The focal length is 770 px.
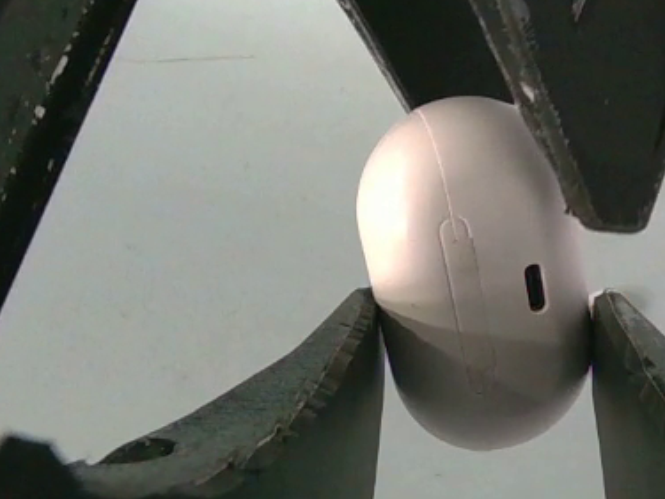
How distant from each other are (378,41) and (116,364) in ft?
0.973

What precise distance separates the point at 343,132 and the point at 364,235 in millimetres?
262

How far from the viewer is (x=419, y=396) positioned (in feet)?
0.459

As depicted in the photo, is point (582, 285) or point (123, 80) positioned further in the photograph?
point (123, 80)

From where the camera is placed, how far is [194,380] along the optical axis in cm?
38.9

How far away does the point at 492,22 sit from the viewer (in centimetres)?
9.9

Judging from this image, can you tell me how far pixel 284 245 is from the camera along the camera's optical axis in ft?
1.277

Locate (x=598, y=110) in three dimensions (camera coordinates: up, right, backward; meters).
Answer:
(0.020, 0.037, -0.103)

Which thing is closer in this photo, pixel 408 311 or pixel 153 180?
pixel 408 311

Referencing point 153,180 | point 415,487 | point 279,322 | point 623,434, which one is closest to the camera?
point 623,434

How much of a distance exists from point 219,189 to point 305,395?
314 mm

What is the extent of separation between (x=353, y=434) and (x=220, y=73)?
12.95 inches

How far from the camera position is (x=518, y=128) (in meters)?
0.127

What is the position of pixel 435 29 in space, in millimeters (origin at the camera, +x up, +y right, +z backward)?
(42, 20, -144)

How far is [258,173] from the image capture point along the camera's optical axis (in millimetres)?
398

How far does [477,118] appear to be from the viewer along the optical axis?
0.417ft

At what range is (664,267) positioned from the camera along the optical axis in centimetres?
34.2

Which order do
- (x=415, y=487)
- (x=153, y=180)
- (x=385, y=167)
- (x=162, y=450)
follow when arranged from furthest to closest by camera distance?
(x=153, y=180), (x=415, y=487), (x=385, y=167), (x=162, y=450)

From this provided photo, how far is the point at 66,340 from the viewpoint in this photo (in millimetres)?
409

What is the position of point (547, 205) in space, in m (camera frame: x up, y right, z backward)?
(0.008, 0.037, -0.127)

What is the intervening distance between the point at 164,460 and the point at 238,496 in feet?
0.046

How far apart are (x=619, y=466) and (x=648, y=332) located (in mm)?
21

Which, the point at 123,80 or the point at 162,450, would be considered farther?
the point at 123,80
